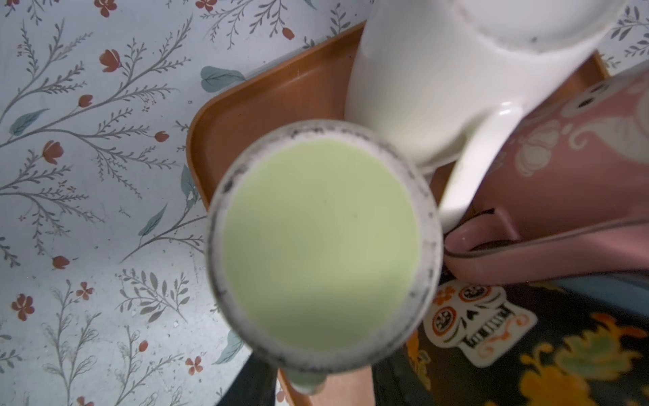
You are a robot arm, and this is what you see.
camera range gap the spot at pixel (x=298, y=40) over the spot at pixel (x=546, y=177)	6.3 centimeters.
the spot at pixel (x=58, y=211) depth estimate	16.4 centimeters.
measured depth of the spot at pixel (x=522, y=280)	9.6 centimeters.
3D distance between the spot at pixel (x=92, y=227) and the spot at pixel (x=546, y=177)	27.5 centimeters.
